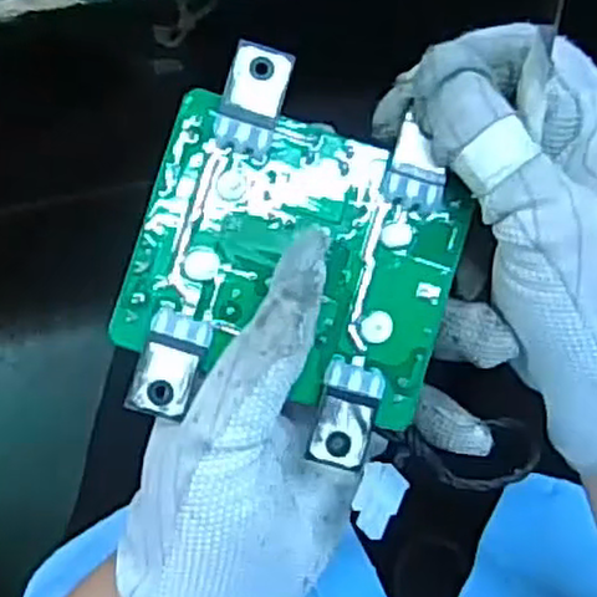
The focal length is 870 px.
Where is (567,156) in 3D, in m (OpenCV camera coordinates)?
(0.074, -0.039, 0.238)

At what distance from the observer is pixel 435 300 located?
0.783ft

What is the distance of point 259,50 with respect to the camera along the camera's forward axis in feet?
0.768

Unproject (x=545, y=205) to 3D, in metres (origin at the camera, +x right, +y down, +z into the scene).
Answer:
(0.062, -0.023, 0.219)

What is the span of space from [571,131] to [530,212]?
0.032 metres

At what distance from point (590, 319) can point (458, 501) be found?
0.693 feet

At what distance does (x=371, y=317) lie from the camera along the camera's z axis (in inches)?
9.27

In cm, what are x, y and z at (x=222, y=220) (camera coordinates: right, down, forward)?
(-2.0, -2.0, 23.5)

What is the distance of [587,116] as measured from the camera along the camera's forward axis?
235 mm

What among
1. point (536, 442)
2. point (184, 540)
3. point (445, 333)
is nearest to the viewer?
point (184, 540)

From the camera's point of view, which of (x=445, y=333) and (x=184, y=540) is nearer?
(x=184, y=540)

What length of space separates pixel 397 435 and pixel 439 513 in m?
0.167

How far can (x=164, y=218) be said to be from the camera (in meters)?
0.235

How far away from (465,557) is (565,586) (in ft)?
0.163

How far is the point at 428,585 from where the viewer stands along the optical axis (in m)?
0.374

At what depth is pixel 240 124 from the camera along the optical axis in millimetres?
234

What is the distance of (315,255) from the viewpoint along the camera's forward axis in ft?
0.727

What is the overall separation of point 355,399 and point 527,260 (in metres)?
0.058

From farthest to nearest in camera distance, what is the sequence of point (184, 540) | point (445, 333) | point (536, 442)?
point (536, 442), point (445, 333), point (184, 540)

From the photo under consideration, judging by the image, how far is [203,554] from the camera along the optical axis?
0.221 meters

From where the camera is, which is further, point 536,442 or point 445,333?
point 536,442
